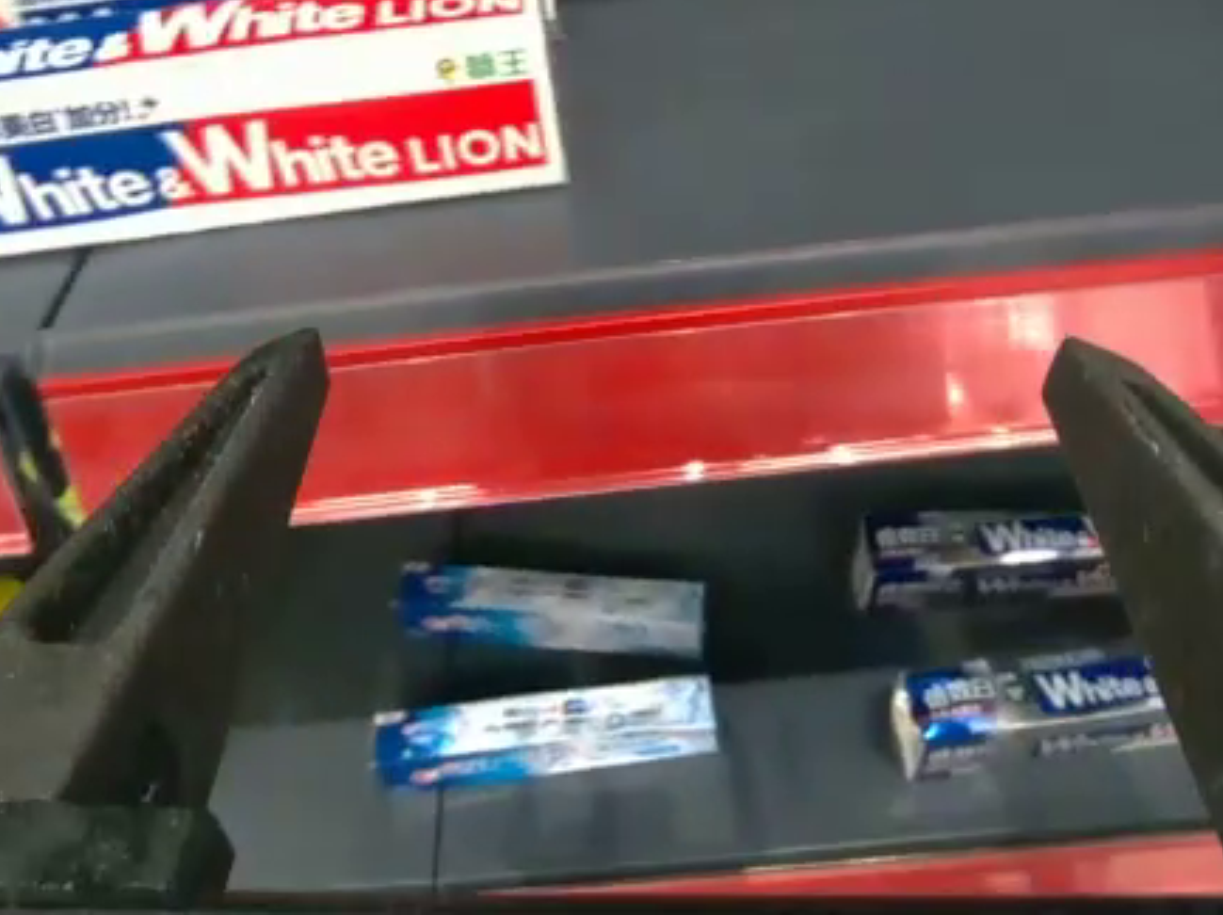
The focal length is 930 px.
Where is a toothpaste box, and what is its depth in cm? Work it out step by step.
Location: (38, 136)
Opposite edges: (111, 14), (141, 238)
Size in pixels = sqrt((141 - 111)^2 + (238 - 14)^2) = 226 px
Actual size: about 5.0 cm
Depth = focal length * actual size / size in pixels = 930 * 5.0 / 226 = 20.6 cm
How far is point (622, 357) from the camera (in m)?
0.190
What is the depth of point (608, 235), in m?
0.204
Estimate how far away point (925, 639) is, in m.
0.560
